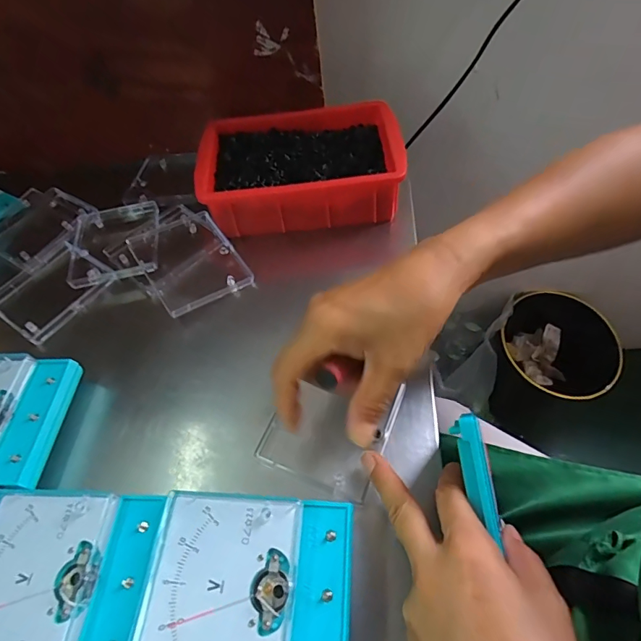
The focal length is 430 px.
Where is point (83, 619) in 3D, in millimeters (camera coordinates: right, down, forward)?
(-134, 169, 245)

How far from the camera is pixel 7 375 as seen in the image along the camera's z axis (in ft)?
1.119

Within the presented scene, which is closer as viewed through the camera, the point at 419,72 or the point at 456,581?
the point at 456,581

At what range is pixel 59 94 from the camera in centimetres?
47.0

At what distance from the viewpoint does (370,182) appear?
40.1 cm

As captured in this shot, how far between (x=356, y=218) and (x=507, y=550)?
0.317 meters

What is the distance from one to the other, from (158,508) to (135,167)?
1.424ft

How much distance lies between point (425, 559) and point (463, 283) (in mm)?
151

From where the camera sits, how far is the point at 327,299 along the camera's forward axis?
0.254 m

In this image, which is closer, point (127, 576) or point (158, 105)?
point (127, 576)

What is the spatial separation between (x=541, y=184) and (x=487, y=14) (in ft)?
1.171

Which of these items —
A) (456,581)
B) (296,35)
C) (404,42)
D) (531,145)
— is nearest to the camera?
(456,581)

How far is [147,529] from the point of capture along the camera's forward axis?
0.270 m

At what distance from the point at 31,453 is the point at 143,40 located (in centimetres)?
38.6

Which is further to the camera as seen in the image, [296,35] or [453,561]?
[296,35]

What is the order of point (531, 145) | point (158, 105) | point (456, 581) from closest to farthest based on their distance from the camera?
point (456, 581), point (158, 105), point (531, 145)

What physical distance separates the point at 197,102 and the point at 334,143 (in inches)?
6.09

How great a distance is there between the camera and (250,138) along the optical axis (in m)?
0.468

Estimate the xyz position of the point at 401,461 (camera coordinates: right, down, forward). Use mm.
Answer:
(58, 101, 310)

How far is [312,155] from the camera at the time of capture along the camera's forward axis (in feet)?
1.524

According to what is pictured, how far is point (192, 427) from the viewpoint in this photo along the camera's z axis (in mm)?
340

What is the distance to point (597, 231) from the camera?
11.09 inches

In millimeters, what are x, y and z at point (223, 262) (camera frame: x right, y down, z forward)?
(-98, -58, 439)
